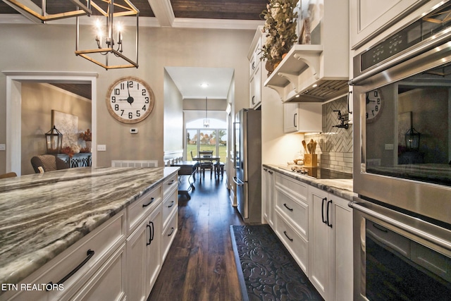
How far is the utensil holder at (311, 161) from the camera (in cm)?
225.8
